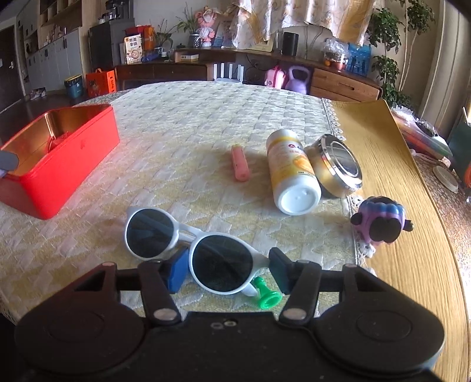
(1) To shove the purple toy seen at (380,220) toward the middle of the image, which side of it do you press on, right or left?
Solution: Right
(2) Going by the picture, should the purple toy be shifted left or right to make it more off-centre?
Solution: Right
